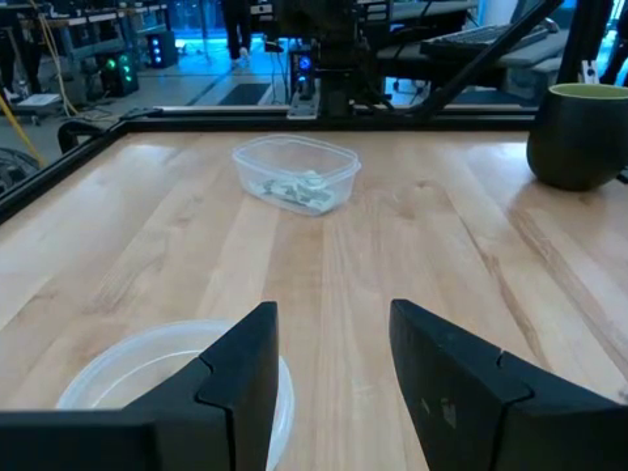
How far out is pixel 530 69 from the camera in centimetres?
110.0

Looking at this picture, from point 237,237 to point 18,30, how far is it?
489.2cm

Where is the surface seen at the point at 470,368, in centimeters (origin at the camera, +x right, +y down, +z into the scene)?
(2.5, 2.2, 7.0)

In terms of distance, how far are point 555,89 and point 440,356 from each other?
0.53m

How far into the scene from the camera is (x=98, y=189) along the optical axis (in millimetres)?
512

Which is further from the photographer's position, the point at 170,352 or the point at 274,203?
the point at 274,203

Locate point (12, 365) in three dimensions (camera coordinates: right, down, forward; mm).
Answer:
(-198, 86, 266)

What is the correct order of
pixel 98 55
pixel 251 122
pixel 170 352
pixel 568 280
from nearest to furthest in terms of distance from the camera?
pixel 170 352, pixel 568 280, pixel 251 122, pixel 98 55

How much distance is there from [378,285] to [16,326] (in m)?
0.28

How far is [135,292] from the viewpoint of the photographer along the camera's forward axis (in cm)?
33.4

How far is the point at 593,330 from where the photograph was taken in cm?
29.7

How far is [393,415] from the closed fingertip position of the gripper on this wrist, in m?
0.15

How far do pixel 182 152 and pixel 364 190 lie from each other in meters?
0.29

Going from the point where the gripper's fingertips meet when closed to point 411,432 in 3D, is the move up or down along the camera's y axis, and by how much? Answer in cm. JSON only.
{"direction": "down", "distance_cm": 8.5}

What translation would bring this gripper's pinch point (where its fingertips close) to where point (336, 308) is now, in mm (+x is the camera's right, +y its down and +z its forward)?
(12, 34, 208)

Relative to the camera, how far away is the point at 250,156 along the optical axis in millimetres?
549

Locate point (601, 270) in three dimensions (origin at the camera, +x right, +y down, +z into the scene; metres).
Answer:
(0.237, 0.029, 0.359)

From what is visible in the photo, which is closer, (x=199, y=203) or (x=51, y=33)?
(x=199, y=203)

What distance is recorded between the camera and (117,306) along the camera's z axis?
31.9 centimetres

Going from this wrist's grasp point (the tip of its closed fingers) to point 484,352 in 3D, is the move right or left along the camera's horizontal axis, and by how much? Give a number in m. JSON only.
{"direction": "right", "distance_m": 0.026}

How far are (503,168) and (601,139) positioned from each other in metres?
0.12

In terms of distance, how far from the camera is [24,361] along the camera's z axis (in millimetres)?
269

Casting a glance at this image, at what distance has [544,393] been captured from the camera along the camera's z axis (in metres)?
0.06

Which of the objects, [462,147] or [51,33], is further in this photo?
[51,33]

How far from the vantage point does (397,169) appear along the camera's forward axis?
561 millimetres

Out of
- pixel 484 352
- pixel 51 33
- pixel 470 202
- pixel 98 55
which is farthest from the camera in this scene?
pixel 98 55

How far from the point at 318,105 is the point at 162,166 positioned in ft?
0.97
